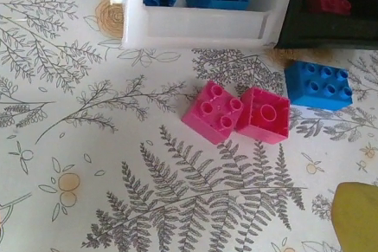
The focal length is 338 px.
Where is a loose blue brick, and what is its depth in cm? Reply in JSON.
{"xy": [317, 84], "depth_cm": 26.5}
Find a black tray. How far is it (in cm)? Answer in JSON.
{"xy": [328, 32], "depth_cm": 27.3}
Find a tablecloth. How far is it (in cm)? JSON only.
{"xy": [8, 88], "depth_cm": 21.9}
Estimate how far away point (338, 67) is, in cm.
31.2
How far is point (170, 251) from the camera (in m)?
0.206
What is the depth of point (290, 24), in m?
0.251
